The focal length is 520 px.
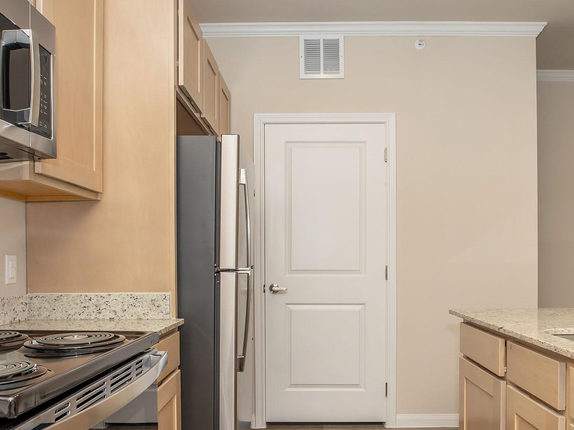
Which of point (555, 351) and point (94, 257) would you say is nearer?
point (555, 351)

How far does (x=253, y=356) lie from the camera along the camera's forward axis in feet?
9.42

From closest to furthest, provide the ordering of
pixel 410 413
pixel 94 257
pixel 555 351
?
pixel 555 351
pixel 94 257
pixel 410 413

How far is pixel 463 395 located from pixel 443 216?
57.5 inches

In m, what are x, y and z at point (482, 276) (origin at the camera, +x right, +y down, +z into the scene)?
(1.32, 0.42, 3.46)

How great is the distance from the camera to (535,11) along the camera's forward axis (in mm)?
3374

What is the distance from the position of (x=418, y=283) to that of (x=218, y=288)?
1740 mm

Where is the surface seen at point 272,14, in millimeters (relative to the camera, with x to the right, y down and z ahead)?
(-89, -1265, 3435)

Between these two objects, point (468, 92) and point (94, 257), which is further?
point (468, 92)

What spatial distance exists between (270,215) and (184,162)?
4.47ft

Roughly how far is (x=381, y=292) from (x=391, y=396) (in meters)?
0.69

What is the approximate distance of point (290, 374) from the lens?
3435mm

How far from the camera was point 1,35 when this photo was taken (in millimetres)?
1401

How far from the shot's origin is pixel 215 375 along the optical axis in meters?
2.16

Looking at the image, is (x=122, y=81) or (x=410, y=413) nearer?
(x=122, y=81)

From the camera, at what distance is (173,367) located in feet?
6.45

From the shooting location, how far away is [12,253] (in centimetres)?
207

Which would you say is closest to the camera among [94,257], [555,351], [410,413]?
[555,351]

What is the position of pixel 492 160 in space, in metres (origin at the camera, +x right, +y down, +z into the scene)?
(1.39, -0.36, 3.53)

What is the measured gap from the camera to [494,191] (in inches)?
138

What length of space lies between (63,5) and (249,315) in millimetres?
1471

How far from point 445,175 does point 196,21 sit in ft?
6.17

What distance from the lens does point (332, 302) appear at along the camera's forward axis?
347cm
